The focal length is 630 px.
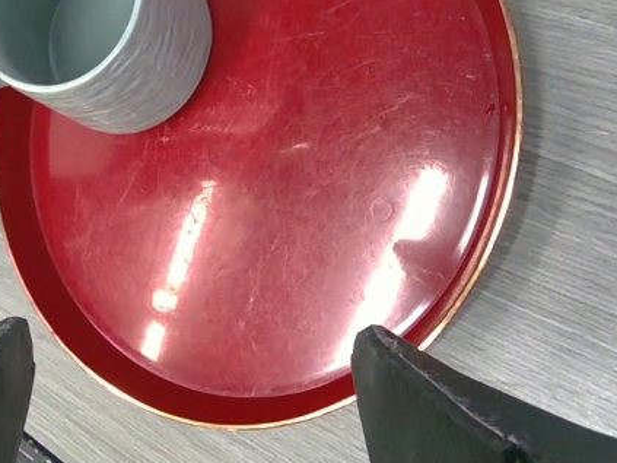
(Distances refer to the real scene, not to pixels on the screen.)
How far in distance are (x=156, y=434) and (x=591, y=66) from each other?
0.293m

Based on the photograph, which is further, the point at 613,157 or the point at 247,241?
the point at 247,241

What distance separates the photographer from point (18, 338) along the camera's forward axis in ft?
0.421

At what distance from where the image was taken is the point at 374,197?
1.041 ft

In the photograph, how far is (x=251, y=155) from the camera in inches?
13.36

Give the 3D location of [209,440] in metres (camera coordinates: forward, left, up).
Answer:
(0.355, 0.057, -0.121)

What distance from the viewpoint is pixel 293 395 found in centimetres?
33.0

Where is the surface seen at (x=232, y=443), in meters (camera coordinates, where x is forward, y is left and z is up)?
(0.350, 0.043, -0.120)

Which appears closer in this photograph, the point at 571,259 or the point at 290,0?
the point at 571,259

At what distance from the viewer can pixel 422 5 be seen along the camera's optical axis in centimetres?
30.8

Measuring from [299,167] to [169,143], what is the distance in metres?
0.081

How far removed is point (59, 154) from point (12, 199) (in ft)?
0.137

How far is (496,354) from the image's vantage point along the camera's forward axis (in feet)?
0.988

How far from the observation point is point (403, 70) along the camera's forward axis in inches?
12.27

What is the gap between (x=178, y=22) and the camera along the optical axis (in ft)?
1.005

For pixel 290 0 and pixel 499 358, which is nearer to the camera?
pixel 499 358

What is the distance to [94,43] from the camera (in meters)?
0.324

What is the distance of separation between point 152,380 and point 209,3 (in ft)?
0.704

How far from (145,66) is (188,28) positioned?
3.8cm

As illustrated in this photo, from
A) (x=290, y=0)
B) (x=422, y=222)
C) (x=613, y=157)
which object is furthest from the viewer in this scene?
(x=290, y=0)

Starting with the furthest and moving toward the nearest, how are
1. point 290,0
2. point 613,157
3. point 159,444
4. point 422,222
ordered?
point 159,444, point 290,0, point 422,222, point 613,157

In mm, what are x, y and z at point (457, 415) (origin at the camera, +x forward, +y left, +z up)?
(95, -21, -27)

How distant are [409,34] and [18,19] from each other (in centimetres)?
19.1
